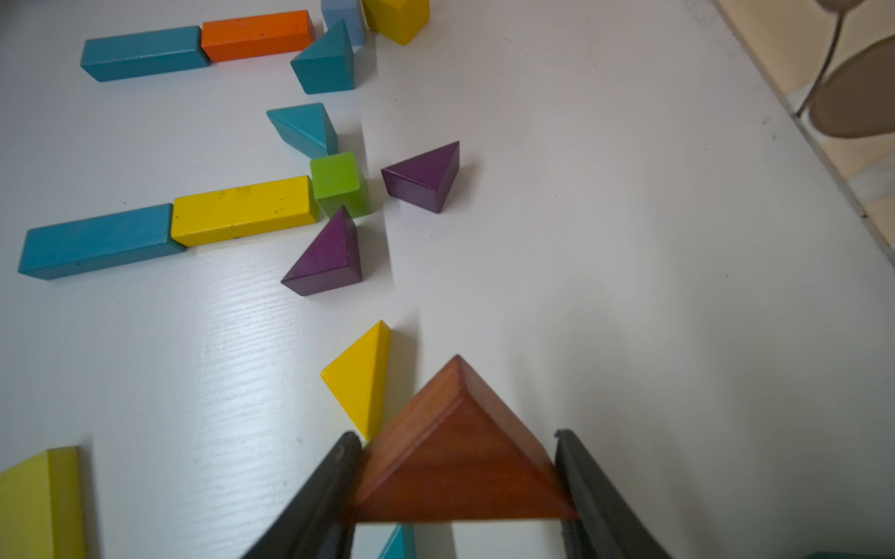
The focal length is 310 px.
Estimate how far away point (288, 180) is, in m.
0.22
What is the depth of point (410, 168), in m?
0.21
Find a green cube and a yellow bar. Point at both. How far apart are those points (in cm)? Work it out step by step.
Green cube: pixel (337, 179), depth ≈ 20.6 cm
Yellow bar: pixel (268, 206), depth ≈ 21.7 cm
Offset across the image ≈ 5.4 cm
Depth offset = 21.7 − 20.6 = 1.1 cm
Total distance = √(offset across the image² + depth offset²) = √(5.4² + 1.1²) = 5.5 cm
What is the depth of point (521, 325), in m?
0.21
